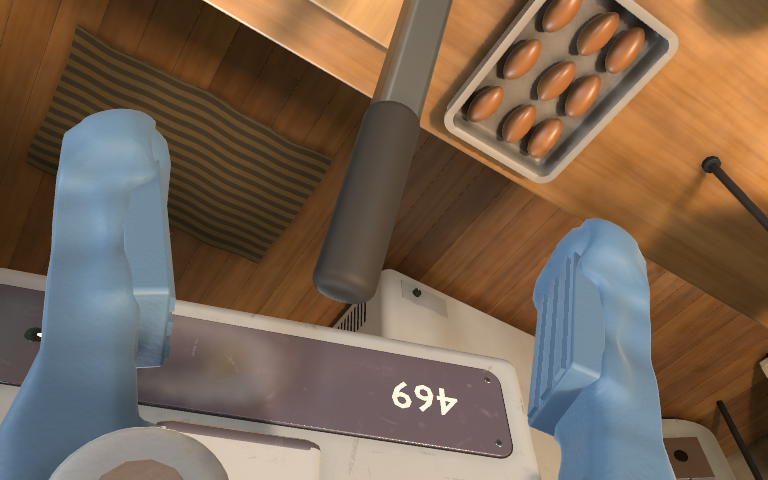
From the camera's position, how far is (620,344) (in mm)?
103

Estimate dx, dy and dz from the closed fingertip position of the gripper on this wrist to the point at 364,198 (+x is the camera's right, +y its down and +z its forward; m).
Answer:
(-0.005, -0.011, 0.132)

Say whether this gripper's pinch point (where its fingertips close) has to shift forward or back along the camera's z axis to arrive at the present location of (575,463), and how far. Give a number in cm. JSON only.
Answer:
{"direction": "back", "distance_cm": 3.4}

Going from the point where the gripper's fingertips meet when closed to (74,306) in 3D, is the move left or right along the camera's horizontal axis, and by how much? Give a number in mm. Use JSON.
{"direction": "left", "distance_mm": 35}

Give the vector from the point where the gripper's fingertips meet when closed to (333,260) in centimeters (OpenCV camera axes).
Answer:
(-1.6, 1.3, 12.1)

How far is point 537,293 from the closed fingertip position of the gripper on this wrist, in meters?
0.037

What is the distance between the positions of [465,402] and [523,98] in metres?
0.301

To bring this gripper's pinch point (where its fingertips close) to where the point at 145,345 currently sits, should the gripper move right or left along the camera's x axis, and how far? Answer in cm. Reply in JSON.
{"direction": "left", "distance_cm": 3.0}

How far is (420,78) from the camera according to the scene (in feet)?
0.964

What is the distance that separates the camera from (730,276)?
673 millimetres

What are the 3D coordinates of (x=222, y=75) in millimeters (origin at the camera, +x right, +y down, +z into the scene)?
(-361, -368, 1433)

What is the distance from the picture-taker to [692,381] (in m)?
2.155

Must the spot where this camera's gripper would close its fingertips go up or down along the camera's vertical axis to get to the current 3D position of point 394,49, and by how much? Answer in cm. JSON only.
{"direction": "up", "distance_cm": 8.3}

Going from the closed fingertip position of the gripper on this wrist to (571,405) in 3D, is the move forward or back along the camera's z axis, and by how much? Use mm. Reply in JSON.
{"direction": "back", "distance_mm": 25}

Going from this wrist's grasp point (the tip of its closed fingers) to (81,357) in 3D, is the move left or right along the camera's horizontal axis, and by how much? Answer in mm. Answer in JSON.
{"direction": "left", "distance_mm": 32}

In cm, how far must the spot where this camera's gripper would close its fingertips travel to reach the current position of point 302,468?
13.4

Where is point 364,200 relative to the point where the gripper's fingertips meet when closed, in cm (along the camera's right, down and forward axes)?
(-0.5, -1.0, 13.2)

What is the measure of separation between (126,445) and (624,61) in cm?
50.4

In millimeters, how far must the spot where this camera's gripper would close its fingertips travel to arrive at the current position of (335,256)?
123

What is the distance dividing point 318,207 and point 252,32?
0.479 m
